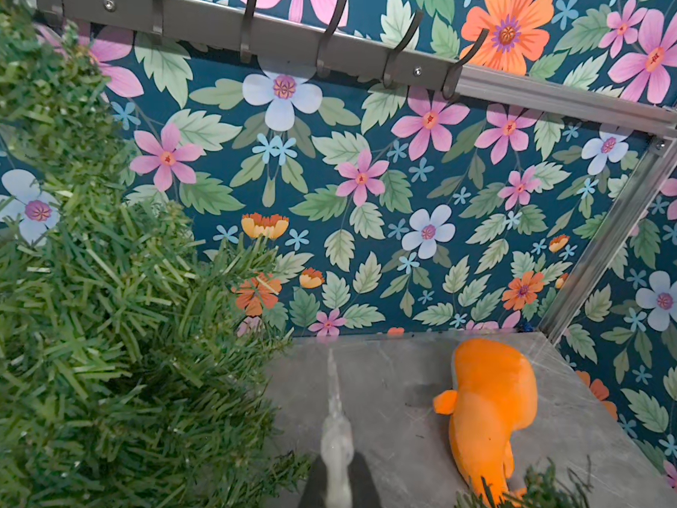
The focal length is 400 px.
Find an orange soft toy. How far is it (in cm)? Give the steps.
Position in the image: (492, 401)
Opposite edges: (461, 473), (507, 345)
Size in the image = sqrt((507 - 461)^2 + (473 - 345)^2) = 136 px
Actual size: about 17.0 cm
Depth = focal length * actual size / size in the image = 400 * 17.0 / 136 = 50.0 cm
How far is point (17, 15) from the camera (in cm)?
13.1
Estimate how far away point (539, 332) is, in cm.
78.6
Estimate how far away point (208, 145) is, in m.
0.46
